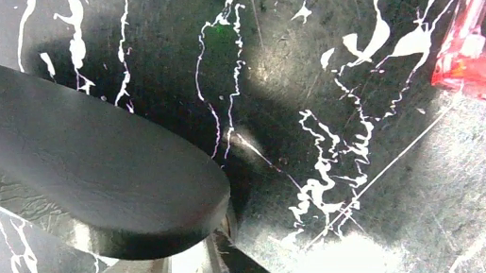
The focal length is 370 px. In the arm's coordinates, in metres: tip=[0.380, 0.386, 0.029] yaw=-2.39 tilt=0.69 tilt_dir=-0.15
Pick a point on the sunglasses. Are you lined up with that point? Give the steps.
Sunglasses: at (463, 51)
Spot straight below the gripper: (204, 212)
Error right in the image ~ 0.078 m
Error up in the image ~ 0.068 m
Image right, in the arm's axes = (cos(yaw), sin(yaw)) = (cos(-2.39), sin(-2.39)) = (-0.731, -0.683)
Image up, in the arm's axes = (-sin(yaw), cos(yaw)) = (0.683, -0.731)
Move = error right * image right + error up * image up = 0.078 * (-0.731, -0.683) + 0.068 * (0.683, -0.731) = (-0.011, -0.103) m
Target = tip + move = (0.380, 0.386) + (-0.011, -0.103) = (0.369, 0.283) m
Length of the move = sqrt((-0.011)**2 + (-0.103)**2) = 0.104 m
Lined up (within 0.02 m)? 0.104 >= 0.02, so no
